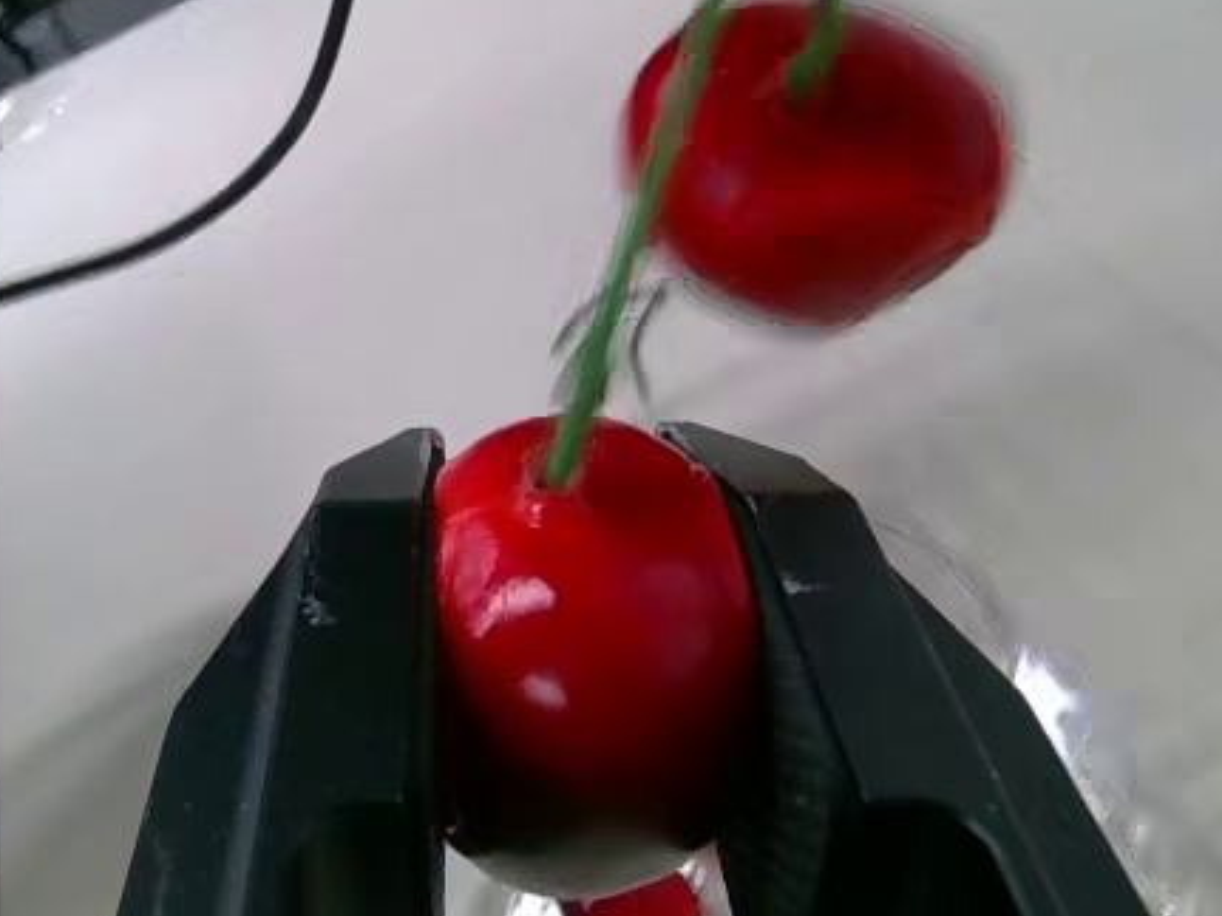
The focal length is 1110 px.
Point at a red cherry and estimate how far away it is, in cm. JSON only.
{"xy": [599, 625], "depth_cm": 6.9}
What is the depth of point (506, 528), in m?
0.073
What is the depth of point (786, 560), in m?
0.071
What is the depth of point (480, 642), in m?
0.069
